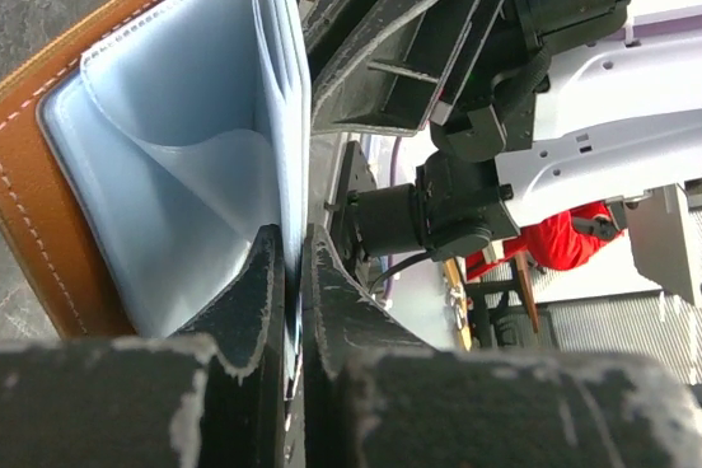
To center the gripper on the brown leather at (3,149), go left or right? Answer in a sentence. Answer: The answer is left.
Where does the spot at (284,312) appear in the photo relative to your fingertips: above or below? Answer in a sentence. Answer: In the photo, the spot at (284,312) is below the fingertips.
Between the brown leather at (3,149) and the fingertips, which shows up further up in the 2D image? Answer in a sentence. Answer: In the 2D image, the brown leather at (3,149) appears further up.
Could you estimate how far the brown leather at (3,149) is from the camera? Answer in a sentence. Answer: The brown leather at (3,149) sits about 0.101 m away.
